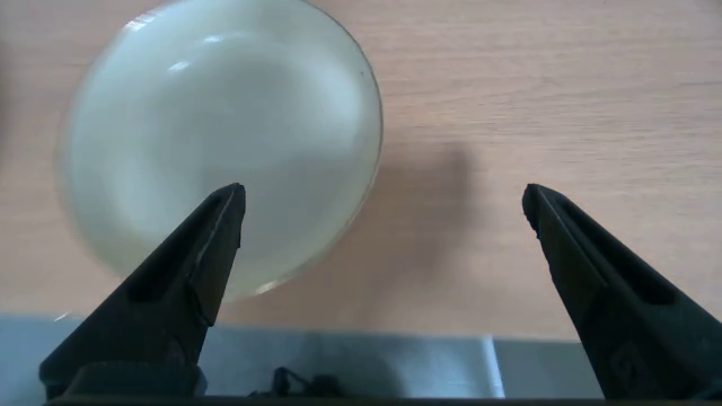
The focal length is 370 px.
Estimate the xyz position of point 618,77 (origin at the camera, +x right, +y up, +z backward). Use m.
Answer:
(0.141, 0.068, -0.199)

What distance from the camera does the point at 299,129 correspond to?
8.04 inches

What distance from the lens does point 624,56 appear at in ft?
0.665

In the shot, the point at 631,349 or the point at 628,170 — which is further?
the point at 628,170

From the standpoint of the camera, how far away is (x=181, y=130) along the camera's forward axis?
0.690 ft

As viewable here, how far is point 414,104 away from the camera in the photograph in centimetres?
20.4

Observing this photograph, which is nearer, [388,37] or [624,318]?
[624,318]

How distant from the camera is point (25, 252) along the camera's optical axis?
0.649 feet

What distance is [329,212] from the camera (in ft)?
0.623

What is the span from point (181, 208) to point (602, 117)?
230 mm

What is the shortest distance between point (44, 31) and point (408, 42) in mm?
238

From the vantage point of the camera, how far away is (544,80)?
20.2cm

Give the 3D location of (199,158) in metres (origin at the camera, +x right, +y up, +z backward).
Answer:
(-0.090, 0.024, -0.205)

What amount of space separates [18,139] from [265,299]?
184 mm

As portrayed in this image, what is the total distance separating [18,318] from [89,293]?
0.126ft

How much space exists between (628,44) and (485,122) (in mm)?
94

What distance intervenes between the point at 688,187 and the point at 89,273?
0.308 meters

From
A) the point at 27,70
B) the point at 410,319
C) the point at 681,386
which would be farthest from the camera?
the point at 27,70

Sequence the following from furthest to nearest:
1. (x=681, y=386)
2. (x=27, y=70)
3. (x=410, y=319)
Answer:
1. (x=27, y=70)
2. (x=410, y=319)
3. (x=681, y=386)

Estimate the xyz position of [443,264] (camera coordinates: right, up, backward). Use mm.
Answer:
(41, -31, -179)

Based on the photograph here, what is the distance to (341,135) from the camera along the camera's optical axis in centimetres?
19.9

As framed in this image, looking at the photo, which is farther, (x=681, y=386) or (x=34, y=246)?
(x=34, y=246)

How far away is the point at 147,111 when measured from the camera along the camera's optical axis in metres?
0.215
